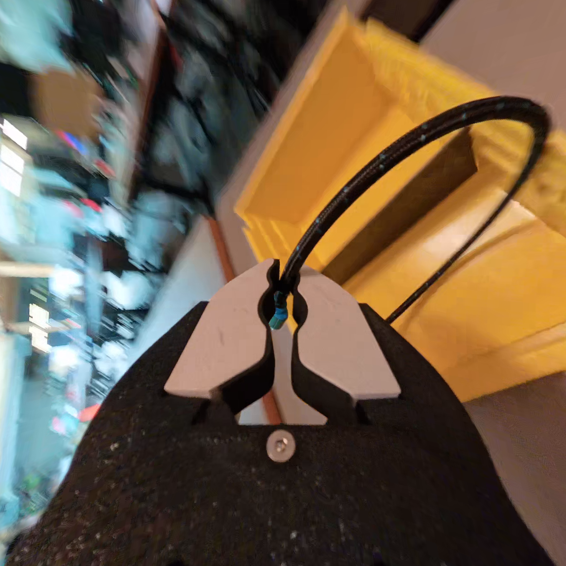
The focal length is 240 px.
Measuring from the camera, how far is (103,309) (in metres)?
2.982

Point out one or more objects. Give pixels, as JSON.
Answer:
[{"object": "yellow bin", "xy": [396, 190]}, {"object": "black braided cable", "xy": [398, 153]}]

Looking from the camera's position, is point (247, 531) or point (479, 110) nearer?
point (247, 531)

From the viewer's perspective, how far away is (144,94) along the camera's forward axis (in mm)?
1163

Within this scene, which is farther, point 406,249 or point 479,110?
point 406,249

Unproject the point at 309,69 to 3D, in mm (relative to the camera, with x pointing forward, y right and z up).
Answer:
(363, 40, 326)

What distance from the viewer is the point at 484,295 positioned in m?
0.206

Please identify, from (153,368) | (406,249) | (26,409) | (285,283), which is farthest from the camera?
(26,409)

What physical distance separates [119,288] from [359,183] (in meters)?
4.282

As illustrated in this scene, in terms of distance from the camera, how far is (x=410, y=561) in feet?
0.119

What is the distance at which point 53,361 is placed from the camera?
420.1 centimetres

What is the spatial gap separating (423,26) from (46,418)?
6370 millimetres

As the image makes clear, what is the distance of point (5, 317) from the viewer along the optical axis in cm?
423.4

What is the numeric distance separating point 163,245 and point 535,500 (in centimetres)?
369.8

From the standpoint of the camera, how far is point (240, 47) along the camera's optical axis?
1.627m

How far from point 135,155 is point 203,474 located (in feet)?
5.831

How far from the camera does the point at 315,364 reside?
0.070m

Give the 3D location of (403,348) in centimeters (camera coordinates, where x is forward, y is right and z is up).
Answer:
(7.5, 3.8, -2.1)
